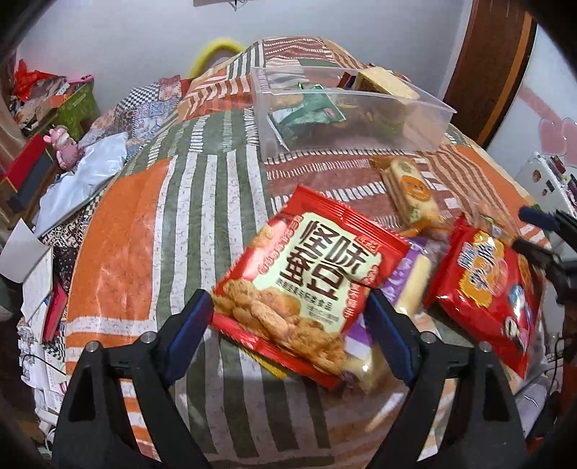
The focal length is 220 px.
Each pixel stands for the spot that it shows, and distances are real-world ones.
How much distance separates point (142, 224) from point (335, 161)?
0.640ft

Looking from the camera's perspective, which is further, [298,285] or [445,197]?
[445,197]

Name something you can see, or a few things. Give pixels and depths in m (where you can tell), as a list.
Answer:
- clear bin (353,119)
- red bean-snack packet (310,278): 0.108 m

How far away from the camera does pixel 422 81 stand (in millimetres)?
1506

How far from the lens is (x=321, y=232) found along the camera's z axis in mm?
121

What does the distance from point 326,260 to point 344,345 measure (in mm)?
45

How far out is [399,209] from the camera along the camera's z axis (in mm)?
172

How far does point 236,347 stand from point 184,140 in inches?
9.49

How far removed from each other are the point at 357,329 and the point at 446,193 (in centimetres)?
19.0

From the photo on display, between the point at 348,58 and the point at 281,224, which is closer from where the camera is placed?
the point at 281,224

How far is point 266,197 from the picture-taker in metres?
0.19

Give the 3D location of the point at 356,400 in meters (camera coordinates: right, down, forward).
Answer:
(0.038, 0.094, 0.094)

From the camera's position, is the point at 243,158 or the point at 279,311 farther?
the point at 243,158

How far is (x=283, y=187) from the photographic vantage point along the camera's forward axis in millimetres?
196

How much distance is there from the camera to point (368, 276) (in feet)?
0.35

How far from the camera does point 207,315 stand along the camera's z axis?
10.0 centimetres

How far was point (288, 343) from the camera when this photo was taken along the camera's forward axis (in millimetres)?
97

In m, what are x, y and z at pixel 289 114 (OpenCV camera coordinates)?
(0.000, -0.113, 0.190)
